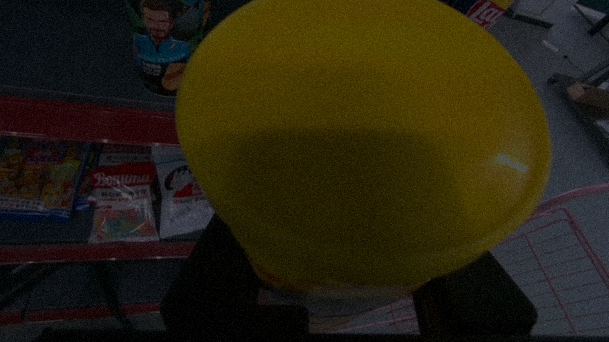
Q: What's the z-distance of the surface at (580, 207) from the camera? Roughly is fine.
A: 205 cm.
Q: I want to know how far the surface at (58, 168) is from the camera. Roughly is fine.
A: Approximately 64 cm.
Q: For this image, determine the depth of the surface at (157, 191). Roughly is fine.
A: The camera is 68 cm from the surface at (157, 191).
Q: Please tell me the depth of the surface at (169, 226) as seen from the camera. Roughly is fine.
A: The surface at (169, 226) sits about 67 cm away.
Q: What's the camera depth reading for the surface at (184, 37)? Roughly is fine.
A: 29 cm, roughly.
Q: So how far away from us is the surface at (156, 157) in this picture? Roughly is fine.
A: Around 70 cm.
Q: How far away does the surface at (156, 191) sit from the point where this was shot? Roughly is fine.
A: Looks like 68 cm.
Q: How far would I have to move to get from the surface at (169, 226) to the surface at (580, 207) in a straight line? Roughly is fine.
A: Just about 252 cm.
